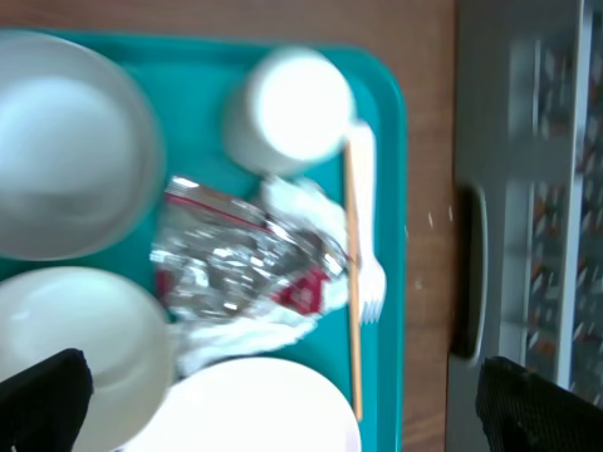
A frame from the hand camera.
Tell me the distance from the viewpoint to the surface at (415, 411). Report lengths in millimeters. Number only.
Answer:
369
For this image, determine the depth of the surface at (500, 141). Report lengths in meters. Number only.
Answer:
0.307
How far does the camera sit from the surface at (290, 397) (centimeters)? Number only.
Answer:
32.0
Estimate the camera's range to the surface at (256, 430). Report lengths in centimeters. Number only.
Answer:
31.5
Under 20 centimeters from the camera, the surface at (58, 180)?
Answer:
no
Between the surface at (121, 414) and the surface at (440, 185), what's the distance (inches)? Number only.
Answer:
11.7
